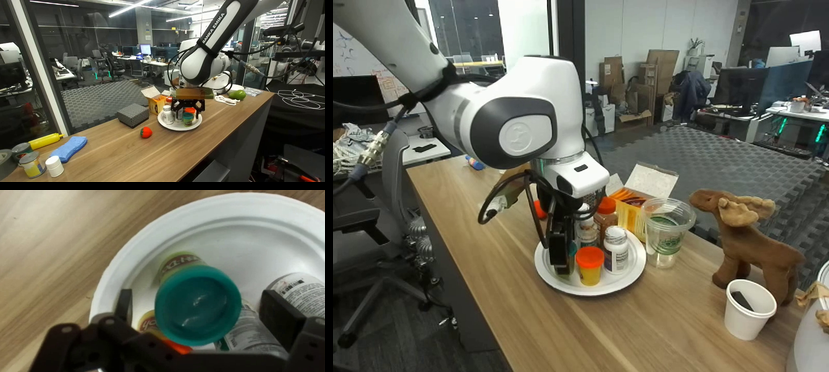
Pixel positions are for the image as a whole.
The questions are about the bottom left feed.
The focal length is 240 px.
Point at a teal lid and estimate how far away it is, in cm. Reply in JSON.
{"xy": [198, 306], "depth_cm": 14.4}
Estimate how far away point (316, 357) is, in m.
0.084
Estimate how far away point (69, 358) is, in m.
0.095
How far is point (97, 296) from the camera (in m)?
0.172
